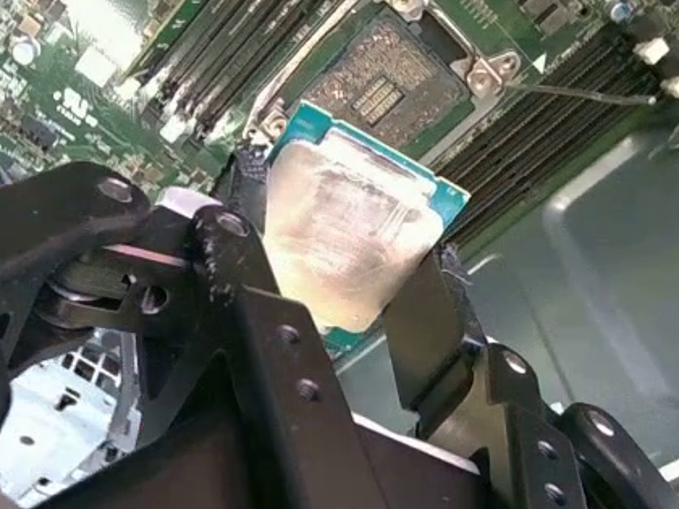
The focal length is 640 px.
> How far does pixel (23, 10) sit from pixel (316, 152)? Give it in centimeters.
17.5 centimeters or so.
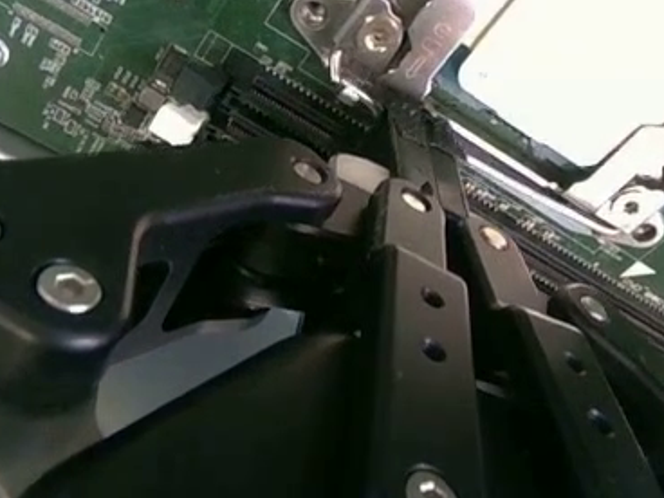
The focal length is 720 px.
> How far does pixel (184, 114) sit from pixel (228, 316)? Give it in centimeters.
4.7 centimeters or so.
